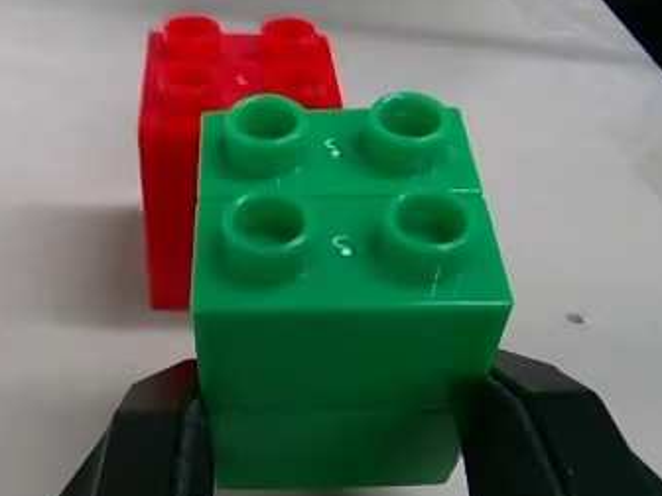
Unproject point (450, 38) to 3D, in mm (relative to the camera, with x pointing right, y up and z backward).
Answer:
(33, 58, -230)

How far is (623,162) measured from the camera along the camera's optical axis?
19.3 centimetres

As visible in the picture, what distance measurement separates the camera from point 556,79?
0.220 metres

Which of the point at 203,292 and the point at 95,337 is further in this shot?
the point at 95,337

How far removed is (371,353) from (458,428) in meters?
0.018

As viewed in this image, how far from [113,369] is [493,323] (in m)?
0.064

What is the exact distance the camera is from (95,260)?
0.140 metres

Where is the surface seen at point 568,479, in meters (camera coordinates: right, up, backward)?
(0.021, -0.021, -0.069)

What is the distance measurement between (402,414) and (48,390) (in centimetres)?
5.6

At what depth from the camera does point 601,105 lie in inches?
8.34

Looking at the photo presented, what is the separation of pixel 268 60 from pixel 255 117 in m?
0.028

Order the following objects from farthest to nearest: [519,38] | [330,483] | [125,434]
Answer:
[519,38], [330,483], [125,434]

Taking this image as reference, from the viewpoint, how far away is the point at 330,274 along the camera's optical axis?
8.3 centimetres

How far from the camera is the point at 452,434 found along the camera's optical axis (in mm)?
96

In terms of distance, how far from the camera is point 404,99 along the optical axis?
10.1cm

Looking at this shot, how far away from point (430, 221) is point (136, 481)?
0.043 metres

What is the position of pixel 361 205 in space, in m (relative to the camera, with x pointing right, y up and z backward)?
(0.003, 0.005, -0.091)

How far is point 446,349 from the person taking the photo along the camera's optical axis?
0.085 metres

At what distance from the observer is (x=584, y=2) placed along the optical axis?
10.26 inches

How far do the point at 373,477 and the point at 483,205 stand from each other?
0.039 meters

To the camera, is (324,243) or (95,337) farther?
(95,337)

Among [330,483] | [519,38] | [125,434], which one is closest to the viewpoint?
[125,434]

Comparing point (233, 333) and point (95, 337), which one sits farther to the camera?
point (95, 337)
